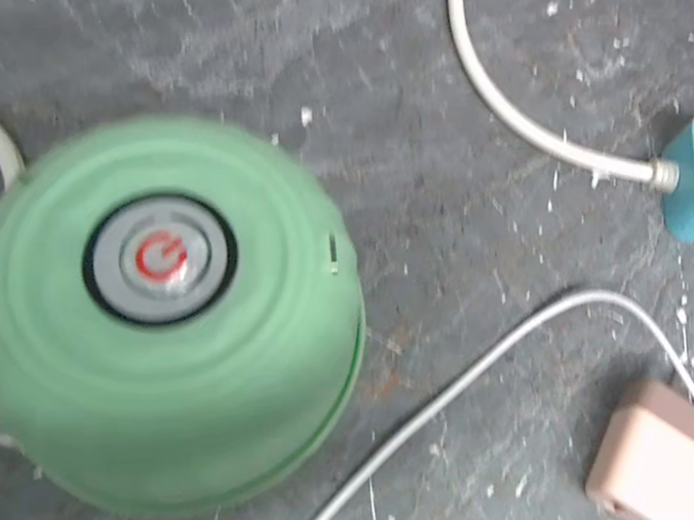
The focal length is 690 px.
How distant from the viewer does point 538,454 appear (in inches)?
10.30

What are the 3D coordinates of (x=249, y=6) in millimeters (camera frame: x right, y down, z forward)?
(-38, -105, 323)

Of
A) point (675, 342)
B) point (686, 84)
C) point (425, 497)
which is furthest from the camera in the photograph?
point (686, 84)

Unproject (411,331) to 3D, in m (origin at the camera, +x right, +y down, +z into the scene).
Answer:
(0.027, 0.026, 0.276)

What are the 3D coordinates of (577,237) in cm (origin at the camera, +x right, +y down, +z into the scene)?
(10.3, -1.0, 29.4)

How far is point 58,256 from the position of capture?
0.163m

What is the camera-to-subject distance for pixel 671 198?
0.964ft

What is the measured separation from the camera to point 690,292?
287mm

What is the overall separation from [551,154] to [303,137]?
11.0 cm

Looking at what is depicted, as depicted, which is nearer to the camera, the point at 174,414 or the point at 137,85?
the point at 174,414

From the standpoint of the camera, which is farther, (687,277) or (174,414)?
(687,277)

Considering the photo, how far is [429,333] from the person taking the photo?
276 millimetres

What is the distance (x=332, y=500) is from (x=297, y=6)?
0.654 feet

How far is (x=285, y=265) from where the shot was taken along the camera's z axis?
0.165 meters

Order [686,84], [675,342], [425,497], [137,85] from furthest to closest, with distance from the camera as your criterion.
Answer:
[686,84]
[137,85]
[675,342]
[425,497]

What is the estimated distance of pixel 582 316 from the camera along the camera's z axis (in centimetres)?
28.1

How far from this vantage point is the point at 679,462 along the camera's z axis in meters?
0.236

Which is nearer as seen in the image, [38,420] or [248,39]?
[38,420]

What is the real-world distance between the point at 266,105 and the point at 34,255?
0.159m

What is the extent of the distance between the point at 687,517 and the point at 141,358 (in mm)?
190

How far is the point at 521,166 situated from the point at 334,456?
141mm

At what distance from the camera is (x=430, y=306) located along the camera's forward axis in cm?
28.0

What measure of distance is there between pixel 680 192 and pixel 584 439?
4.49 inches
